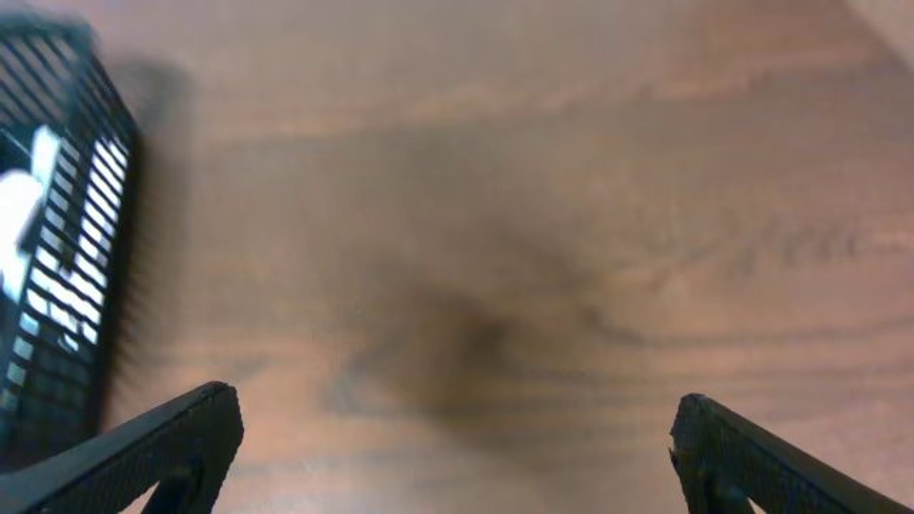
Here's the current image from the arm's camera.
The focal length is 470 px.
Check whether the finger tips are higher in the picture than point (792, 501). yes
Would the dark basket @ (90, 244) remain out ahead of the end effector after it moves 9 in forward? no
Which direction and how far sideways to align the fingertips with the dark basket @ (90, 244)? left: 22.5 cm
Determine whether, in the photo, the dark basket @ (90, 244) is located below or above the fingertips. above
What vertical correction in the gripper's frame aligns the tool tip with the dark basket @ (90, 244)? down: 4.1 cm
